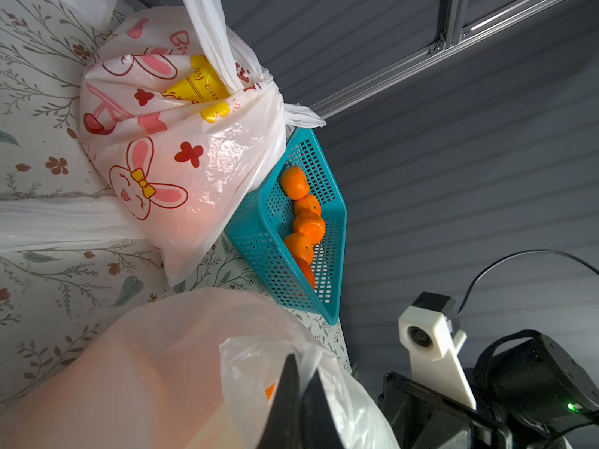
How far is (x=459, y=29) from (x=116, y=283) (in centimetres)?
79.4

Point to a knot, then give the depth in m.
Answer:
[254, 86], 0.253 m

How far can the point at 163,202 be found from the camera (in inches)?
9.52

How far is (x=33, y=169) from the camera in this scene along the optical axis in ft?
0.694

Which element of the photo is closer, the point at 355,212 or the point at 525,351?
the point at 525,351

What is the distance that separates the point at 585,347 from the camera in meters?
0.534

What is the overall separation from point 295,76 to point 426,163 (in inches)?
15.68

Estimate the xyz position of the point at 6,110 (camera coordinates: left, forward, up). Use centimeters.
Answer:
(24.1, 20.5, 8.8)

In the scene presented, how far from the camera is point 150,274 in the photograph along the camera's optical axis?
278 mm

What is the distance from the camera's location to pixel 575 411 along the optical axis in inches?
7.59

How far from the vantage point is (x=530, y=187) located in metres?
0.575

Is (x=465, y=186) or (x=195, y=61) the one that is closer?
(x=195, y=61)

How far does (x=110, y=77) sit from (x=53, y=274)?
169mm

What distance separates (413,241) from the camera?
26.76 inches

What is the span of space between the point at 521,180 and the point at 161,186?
0.731 m

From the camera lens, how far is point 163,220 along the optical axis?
24.8cm

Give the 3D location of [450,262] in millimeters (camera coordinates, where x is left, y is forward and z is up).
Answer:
(-384, 641, -90)

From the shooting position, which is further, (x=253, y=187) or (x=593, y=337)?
(x=593, y=337)
